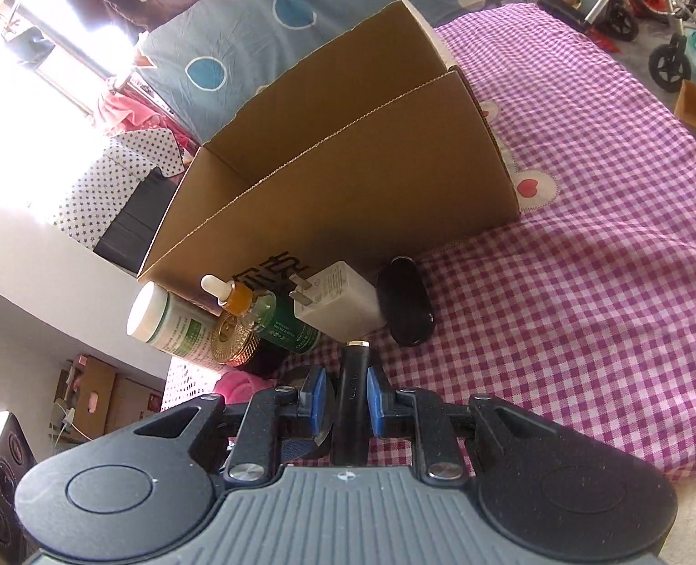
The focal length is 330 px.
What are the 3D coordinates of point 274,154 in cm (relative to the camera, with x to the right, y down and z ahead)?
(-9.0, -15.8, 39.2)

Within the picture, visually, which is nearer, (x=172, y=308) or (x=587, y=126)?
(x=587, y=126)

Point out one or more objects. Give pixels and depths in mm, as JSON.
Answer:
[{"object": "black oval case", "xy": [407, 301], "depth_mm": 204}, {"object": "tube", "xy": [354, 392], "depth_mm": 126}]

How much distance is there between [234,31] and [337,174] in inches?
60.57

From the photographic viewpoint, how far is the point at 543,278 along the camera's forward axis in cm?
16.5

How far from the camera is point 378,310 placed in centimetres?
21.1

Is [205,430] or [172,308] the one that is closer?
[205,430]

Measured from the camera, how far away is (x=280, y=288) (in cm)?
27.2

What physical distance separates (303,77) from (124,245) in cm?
101.7

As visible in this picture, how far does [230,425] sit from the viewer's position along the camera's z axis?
0.268ft

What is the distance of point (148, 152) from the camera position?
44.04 inches

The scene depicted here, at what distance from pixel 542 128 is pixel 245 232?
231mm

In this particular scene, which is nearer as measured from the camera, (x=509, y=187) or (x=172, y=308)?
(x=509, y=187)

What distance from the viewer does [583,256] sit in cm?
15.2

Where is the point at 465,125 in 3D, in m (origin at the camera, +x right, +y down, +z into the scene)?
(0.055, -0.074, 0.142)

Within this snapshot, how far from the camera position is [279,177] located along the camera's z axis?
0.173 meters

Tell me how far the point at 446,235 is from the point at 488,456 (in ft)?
0.538

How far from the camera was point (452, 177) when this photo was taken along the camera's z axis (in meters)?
0.170
